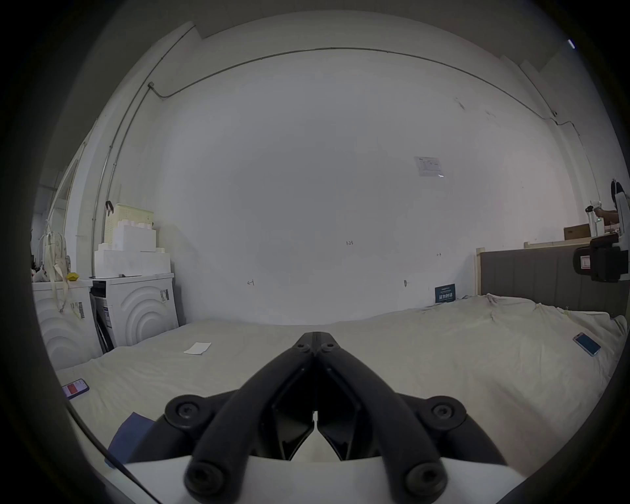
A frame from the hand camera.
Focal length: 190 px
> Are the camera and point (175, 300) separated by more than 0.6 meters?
yep
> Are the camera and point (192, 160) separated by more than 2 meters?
nope
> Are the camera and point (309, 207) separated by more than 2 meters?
nope
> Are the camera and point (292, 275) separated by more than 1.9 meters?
nope
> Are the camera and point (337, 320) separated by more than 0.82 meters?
yep
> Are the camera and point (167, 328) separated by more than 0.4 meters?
yep
